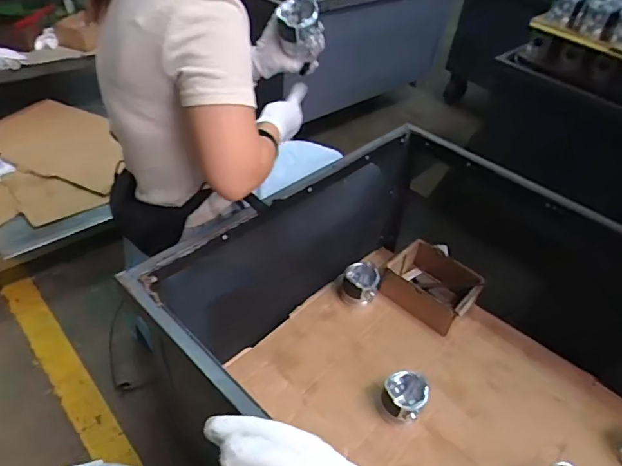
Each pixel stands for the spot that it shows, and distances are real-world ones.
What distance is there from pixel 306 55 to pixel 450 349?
2.300 ft

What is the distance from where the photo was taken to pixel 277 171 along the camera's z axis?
3.060 ft

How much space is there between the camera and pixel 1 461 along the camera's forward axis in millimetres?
1084

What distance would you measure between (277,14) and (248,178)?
0.424m

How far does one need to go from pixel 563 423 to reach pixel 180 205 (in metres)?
0.839

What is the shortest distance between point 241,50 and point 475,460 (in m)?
0.822

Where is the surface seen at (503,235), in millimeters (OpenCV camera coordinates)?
(539, 6, 1326)

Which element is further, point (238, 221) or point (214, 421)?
point (238, 221)

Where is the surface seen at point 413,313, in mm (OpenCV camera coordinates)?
(235, 183, 1086)

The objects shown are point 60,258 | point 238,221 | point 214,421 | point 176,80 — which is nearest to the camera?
point 214,421

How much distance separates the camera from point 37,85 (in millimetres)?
1879

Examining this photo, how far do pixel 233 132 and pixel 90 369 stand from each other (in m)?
0.890

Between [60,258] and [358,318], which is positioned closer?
[358,318]

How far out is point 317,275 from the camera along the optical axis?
3.730 feet

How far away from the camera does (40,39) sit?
71.14 inches

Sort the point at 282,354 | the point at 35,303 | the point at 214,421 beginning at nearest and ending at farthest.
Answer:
the point at 214,421 → the point at 282,354 → the point at 35,303

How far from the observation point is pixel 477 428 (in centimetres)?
92.0

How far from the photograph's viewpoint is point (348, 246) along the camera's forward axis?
1.194 meters

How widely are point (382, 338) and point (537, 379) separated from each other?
0.330 m

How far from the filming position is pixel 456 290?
114.7 centimetres

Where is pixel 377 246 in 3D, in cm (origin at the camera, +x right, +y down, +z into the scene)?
(17.8, 3.7, 126.5)

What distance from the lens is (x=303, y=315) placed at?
109.1 cm
